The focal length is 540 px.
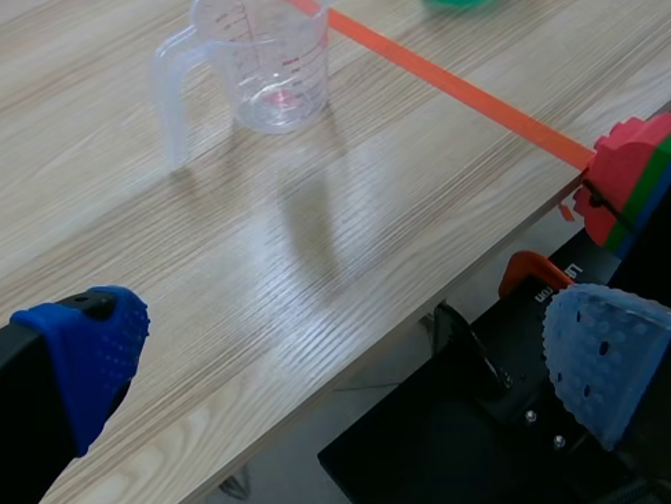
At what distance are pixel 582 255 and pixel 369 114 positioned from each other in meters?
0.303

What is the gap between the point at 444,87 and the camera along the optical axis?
1.400ft

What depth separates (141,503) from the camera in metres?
0.256

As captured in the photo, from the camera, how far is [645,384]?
86 mm

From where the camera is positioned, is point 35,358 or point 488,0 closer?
point 35,358

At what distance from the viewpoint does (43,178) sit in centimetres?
40.2

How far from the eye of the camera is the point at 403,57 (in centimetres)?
45.3

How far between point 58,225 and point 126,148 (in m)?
0.082

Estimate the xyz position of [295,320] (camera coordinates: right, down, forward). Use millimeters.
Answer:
(-24, 40, 313)

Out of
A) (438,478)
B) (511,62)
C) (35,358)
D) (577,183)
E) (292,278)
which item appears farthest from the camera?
(438,478)

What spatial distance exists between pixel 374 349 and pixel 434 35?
0.292 metres

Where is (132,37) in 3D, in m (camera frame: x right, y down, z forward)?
(-0.189, -0.200, 0.507)

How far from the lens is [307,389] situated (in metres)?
0.287

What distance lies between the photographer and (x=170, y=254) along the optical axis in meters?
0.349

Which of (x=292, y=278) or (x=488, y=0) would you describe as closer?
(x=292, y=278)

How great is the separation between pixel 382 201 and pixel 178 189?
14.4 centimetres

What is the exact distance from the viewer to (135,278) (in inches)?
13.35
